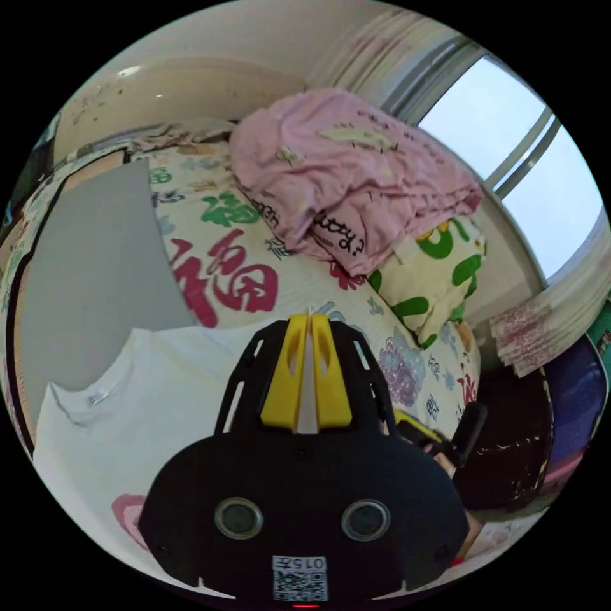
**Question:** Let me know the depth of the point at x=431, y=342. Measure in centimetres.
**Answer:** It's 47.1 centimetres away.

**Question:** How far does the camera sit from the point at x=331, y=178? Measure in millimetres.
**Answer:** I'd estimate 385 millimetres.

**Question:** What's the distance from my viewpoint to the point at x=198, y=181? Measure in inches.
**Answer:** About 17.4 inches.

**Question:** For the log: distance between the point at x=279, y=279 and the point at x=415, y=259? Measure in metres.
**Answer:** ~0.379 metres

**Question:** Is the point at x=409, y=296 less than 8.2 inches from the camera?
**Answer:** no

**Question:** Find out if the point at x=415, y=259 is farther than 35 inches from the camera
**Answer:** no

